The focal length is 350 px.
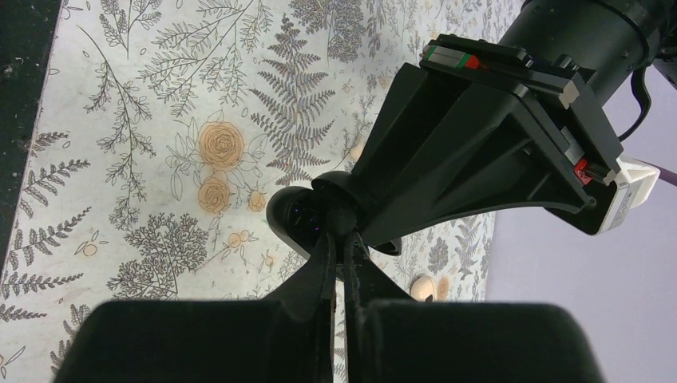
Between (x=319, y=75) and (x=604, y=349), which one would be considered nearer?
(x=319, y=75)

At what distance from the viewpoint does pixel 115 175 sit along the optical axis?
9.03 inches

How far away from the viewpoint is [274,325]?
0.03 metres

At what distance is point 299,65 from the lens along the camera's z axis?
1.083 feet

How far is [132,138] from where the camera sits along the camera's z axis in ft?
0.77

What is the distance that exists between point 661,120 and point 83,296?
764 millimetres

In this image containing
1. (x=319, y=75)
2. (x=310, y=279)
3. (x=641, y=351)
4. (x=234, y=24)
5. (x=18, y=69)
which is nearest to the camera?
(x=310, y=279)

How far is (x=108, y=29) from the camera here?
0.22 metres

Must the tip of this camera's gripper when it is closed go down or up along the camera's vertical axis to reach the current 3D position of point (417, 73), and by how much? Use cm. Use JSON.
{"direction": "up", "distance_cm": 7.7}

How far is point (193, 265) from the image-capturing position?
27.1 cm

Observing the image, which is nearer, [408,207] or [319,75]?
[408,207]

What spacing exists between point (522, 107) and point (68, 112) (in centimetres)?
24.9

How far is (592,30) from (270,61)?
242 millimetres

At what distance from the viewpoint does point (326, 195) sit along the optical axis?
150 mm

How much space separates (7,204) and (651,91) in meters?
0.80

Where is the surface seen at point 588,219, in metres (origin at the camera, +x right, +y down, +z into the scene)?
(0.147, 0.014, 0.203)

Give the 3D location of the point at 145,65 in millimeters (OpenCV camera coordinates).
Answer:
(-136, -91, 238)

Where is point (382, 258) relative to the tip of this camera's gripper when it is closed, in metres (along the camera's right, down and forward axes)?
(0.052, 0.063, 0.291)

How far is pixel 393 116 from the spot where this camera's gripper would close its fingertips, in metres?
0.06

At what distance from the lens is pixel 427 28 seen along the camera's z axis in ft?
1.57

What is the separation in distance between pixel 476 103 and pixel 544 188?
0.07 m

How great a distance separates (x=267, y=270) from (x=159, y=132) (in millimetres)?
150

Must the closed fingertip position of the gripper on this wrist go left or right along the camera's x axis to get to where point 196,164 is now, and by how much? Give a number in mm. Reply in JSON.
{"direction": "left", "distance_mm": 112}

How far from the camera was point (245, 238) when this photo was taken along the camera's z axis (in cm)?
30.1

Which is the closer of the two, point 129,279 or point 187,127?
point 129,279

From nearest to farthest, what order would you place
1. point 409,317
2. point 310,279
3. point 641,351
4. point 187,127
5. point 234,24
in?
point 409,317
point 310,279
point 187,127
point 234,24
point 641,351

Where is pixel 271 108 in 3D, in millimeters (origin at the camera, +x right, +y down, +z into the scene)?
(-64, -79, 311)
